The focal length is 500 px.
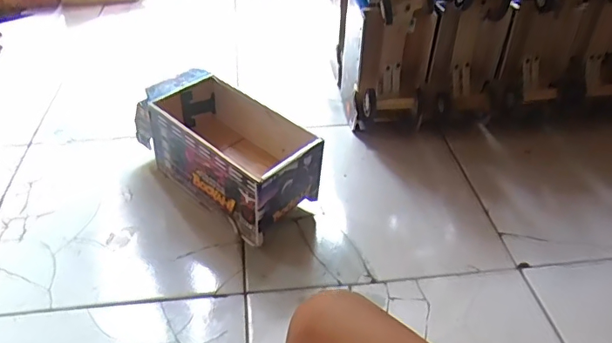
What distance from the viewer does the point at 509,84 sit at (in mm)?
974

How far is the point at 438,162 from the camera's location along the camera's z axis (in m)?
0.933

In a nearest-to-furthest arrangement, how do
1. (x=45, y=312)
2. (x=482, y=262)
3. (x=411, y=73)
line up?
(x=45, y=312) < (x=482, y=262) < (x=411, y=73)

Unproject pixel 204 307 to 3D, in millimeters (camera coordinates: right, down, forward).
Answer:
(-136, 183, 676)

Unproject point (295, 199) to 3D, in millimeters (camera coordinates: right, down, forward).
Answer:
(-15, 42, 752)

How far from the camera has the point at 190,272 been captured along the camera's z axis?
28.18 inches

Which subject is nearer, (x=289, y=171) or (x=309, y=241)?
(x=289, y=171)

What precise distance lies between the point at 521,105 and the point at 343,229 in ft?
1.467

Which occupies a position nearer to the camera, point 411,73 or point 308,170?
point 308,170

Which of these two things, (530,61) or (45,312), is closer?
(45,312)

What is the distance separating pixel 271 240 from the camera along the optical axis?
0.767 meters

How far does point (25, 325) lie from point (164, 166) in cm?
30.4

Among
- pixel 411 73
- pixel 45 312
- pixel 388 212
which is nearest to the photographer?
pixel 45 312

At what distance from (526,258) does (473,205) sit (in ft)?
0.432

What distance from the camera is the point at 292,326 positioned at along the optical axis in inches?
21.43

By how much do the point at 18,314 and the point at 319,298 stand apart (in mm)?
415

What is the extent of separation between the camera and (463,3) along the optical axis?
2.700 ft

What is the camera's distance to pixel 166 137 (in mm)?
778

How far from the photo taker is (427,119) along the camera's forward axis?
0.968m

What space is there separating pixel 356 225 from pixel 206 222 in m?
0.236

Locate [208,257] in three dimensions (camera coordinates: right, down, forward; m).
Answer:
(-0.142, 0.126, 0.739)

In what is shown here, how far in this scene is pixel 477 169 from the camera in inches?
36.38

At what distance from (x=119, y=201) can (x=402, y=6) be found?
56.5 cm
